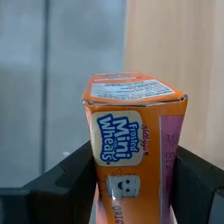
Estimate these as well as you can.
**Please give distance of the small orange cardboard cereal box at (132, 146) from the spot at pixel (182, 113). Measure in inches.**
0.9 inches

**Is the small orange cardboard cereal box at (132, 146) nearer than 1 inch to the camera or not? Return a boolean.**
false

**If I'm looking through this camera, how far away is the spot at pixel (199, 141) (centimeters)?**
21.7 centimeters

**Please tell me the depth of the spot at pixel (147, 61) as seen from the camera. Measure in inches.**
9.7 inches

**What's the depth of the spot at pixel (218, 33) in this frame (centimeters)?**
20.5 centimeters

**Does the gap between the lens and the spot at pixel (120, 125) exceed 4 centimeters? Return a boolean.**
true

